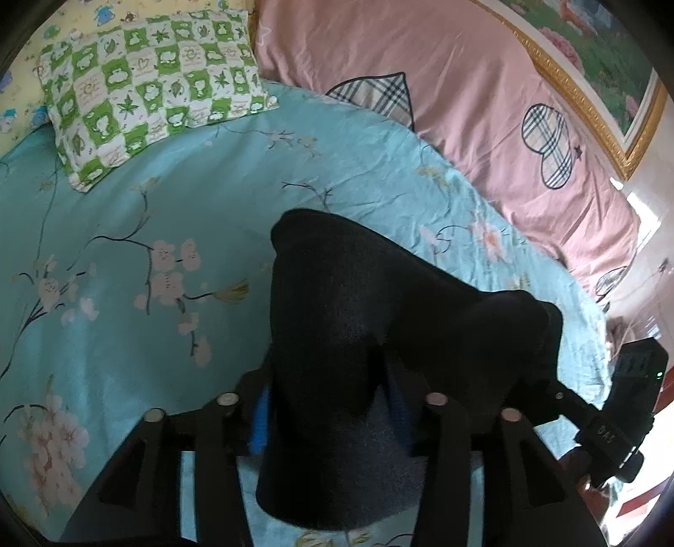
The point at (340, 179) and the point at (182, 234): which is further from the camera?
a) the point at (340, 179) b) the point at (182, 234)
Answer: a) the point at (340, 179)
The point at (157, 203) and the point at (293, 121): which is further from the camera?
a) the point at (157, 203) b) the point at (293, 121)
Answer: b) the point at (293, 121)
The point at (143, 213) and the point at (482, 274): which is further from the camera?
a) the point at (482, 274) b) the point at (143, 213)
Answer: a) the point at (482, 274)
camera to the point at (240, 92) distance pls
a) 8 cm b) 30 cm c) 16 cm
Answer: b) 30 cm
